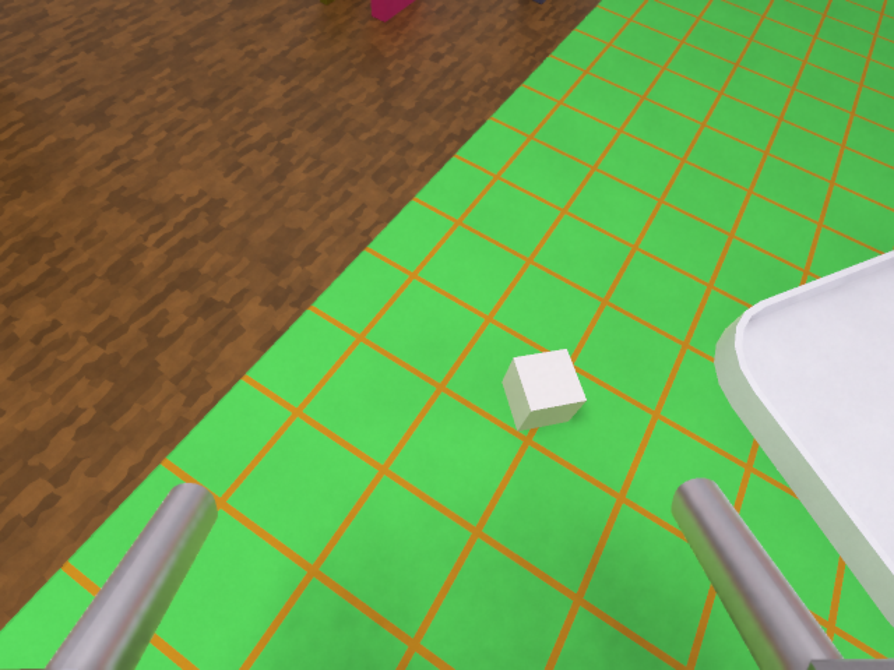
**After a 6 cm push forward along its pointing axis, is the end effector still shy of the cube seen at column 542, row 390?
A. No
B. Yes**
B

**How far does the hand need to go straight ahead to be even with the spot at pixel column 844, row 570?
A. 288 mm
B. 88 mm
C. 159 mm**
B

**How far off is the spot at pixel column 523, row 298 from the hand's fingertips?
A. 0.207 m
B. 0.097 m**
A

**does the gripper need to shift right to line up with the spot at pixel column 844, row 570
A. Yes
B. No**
A

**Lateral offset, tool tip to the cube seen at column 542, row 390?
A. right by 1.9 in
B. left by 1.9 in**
A

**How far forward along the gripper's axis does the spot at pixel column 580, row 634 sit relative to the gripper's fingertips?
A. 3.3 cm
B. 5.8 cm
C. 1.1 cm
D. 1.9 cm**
B

